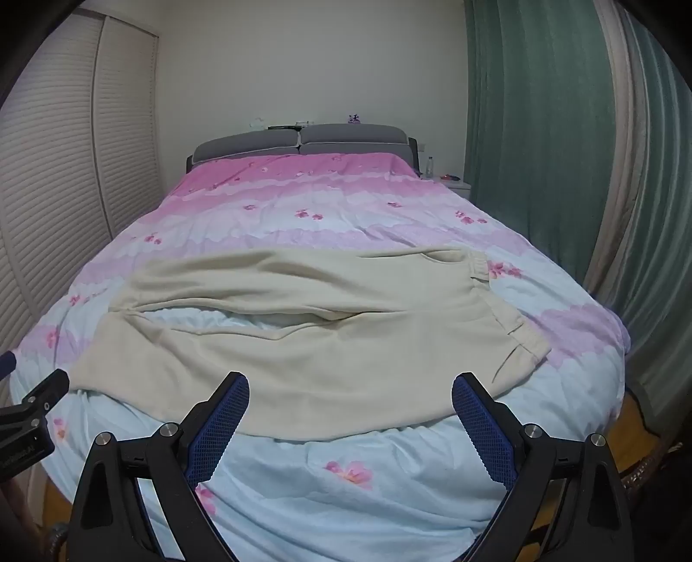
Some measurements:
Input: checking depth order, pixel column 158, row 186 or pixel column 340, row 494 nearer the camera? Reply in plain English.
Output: Closer: pixel column 340, row 494
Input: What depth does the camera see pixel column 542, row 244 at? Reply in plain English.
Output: Around 1.44m.
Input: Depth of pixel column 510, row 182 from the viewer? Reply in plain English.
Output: It's 1.60m away.
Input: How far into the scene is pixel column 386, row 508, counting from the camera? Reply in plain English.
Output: Its depth is about 0.22m.
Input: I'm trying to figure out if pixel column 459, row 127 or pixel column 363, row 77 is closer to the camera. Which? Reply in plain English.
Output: Pixel column 363, row 77 sits closer.
